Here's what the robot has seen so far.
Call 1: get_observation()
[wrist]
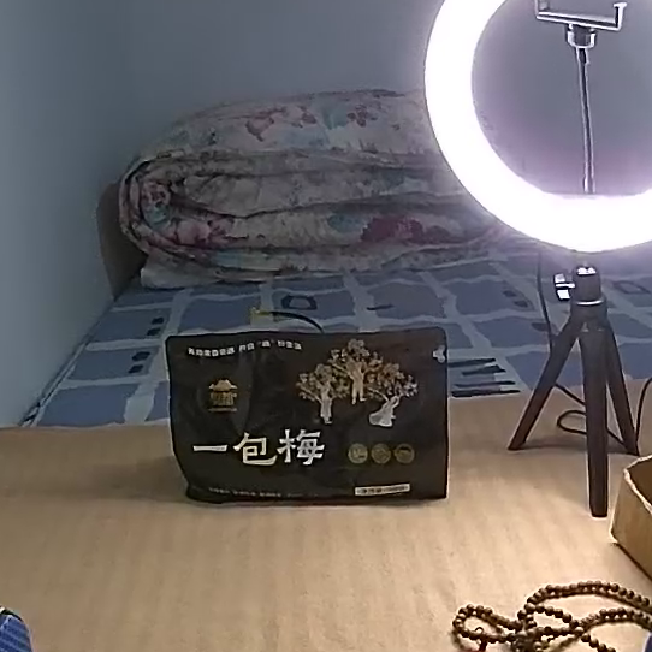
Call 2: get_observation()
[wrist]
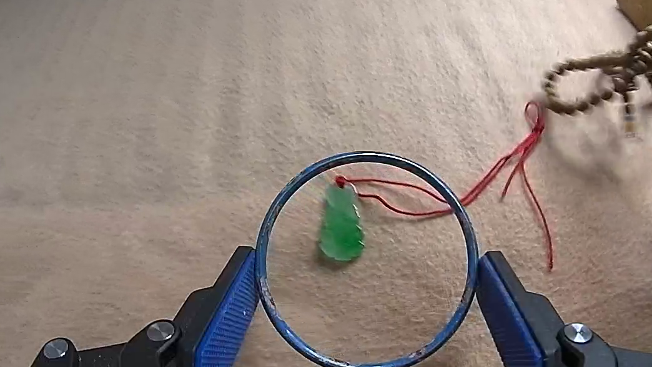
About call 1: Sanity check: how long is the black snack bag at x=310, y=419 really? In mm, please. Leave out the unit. 235
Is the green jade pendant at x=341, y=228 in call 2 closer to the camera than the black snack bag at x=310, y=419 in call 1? Yep.
